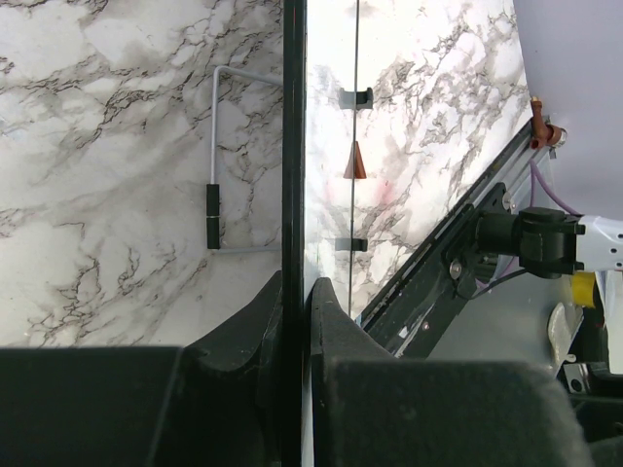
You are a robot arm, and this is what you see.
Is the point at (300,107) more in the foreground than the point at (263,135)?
yep
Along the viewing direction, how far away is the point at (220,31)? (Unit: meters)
0.307 metres
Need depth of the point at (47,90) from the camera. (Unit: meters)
0.240 metres
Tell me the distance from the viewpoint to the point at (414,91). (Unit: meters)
0.472 metres
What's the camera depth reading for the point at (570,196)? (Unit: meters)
0.782 metres
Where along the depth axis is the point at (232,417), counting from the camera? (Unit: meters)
0.057 metres
